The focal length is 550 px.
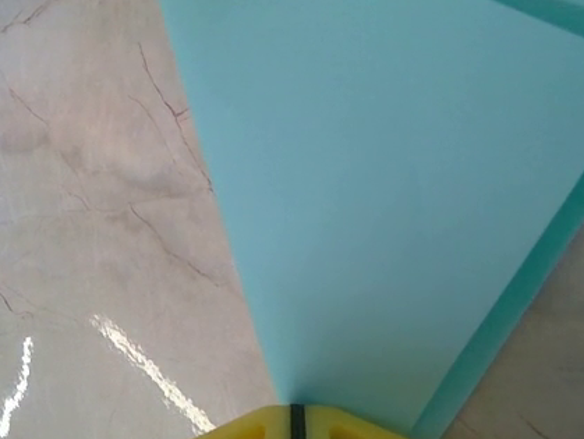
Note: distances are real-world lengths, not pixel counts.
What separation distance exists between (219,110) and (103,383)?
6.9 centimetres

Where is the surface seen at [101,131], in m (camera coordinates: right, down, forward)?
(-0.039, -0.018, 0.112)

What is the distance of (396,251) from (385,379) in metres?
0.020

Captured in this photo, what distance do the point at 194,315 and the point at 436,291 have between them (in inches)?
1.92

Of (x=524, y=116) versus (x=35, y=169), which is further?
(x=35, y=169)

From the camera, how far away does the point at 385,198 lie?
3.15 inches

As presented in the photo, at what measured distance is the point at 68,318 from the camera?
0.415ft

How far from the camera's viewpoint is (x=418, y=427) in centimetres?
8.2

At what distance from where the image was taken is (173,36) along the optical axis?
0.099 metres

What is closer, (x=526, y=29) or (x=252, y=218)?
(x=526, y=29)

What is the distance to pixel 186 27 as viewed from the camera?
3.80 inches

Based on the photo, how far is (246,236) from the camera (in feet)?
0.312

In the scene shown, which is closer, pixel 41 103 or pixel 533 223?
pixel 533 223

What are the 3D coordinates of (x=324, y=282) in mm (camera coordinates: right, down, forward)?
(5, 10, 87)

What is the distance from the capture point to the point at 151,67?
0.338 ft

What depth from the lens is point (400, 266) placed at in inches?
3.14
